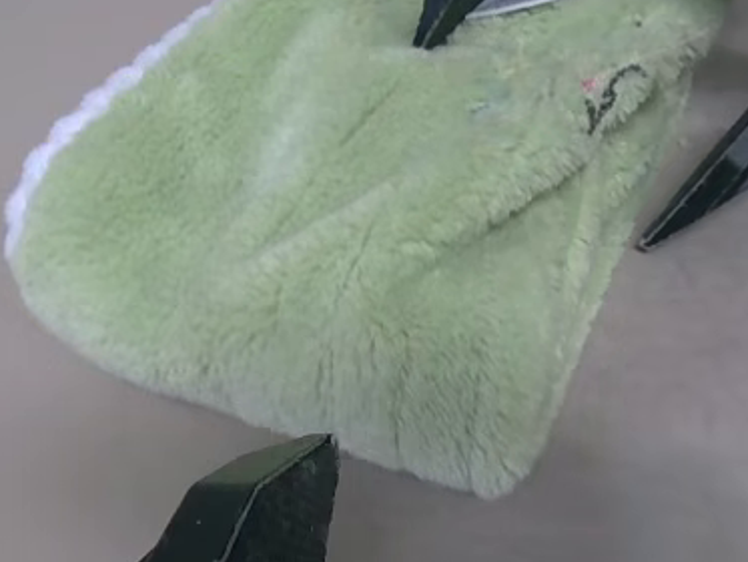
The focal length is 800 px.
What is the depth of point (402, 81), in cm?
18.2
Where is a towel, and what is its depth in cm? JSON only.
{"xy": [305, 223], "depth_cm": 15.9}
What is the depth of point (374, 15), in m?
0.20
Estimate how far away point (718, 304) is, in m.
0.17
